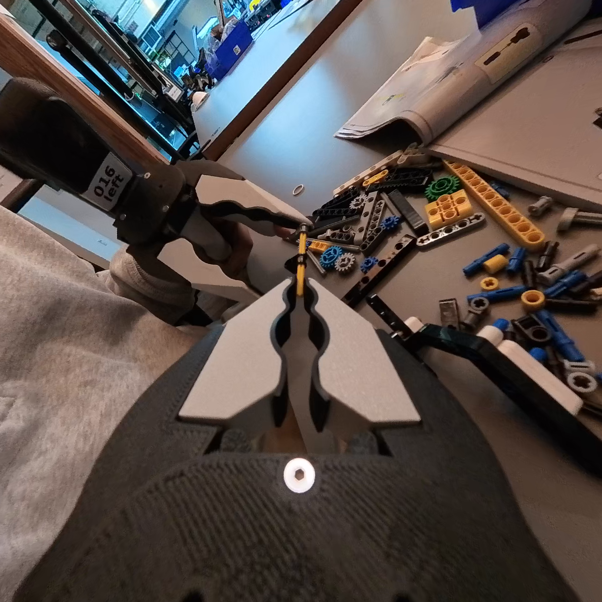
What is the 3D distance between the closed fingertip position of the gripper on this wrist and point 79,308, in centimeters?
21.0

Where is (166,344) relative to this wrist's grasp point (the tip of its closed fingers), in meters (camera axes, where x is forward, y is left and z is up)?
(0.096, 0.132, -0.057)

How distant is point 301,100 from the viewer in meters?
0.485

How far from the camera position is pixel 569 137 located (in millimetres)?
141

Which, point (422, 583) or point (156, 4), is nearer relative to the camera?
point (422, 583)

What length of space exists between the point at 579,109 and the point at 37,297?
387 mm

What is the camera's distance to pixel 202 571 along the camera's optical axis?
0.128 feet

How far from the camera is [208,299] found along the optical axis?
37.5 cm

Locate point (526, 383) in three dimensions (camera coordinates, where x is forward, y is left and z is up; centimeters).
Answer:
(9.2, -8.2, -3.0)

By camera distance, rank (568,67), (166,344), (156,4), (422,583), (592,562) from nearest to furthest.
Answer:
(422,583), (592,562), (568,67), (166,344), (156,4)

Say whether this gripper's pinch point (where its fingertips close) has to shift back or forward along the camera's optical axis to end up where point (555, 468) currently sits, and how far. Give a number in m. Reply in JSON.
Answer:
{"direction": "back", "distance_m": 0.060}

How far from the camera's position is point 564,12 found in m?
0.168

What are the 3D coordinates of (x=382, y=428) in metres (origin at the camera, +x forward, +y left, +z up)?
(0.063, -0.020, -0.032)

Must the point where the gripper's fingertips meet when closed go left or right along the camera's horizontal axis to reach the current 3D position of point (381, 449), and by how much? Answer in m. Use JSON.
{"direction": "right", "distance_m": 0.019}

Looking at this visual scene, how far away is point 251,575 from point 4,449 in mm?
193

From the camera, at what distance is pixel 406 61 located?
0.300 meters

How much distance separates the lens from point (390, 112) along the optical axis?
25.4 cm

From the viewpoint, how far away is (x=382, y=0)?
0.484 metres

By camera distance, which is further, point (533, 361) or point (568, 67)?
point (568, 67)

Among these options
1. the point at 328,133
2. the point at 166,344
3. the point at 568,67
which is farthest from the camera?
the point at 328,133

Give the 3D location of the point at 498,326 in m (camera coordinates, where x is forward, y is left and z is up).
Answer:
(0.106, -0.083, -0.011)

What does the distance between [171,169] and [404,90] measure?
9.95 inches

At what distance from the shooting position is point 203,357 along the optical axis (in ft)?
0.267

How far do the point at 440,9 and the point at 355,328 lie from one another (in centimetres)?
47.2

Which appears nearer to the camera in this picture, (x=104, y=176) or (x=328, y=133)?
(x=104, y=176)

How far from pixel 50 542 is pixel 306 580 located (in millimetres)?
177

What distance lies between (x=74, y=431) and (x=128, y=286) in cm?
16.7
